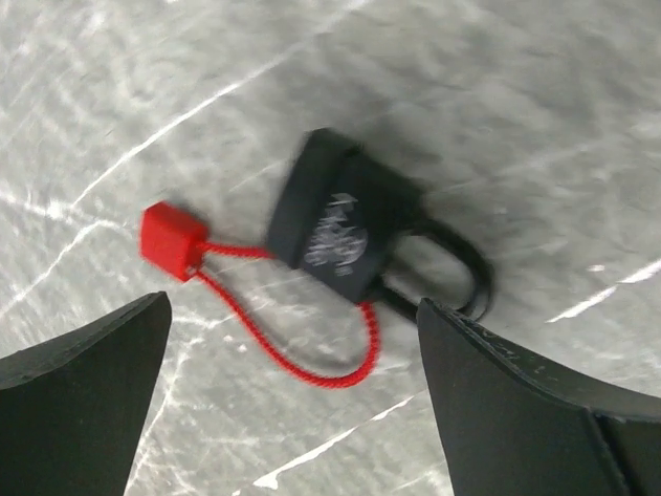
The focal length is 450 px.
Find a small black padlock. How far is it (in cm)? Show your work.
Pixel: (347, 209)
Opposite edges: (352, 302), (417, 187)
Apparent size = √((417 − 352)² + (302 − 187)²) = 132 px
Real size ≈ 5.0 cm
Depth = focal length × real size ÷ apparent size = 450 × 5.0 ÷ 132 = 17.0 cm
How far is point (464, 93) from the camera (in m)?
0.16
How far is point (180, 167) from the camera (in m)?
0.24
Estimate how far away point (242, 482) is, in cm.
29.5
